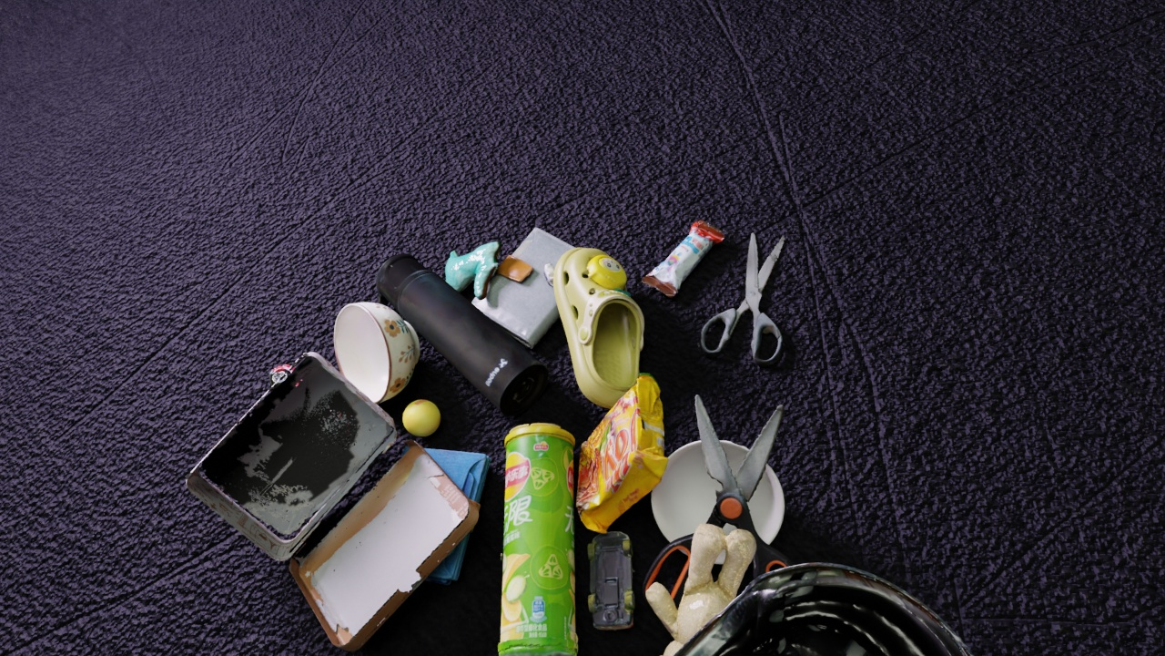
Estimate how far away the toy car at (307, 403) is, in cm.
93.8
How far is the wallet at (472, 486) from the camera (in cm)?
84.9
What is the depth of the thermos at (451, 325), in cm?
94.3
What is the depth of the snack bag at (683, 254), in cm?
94.8
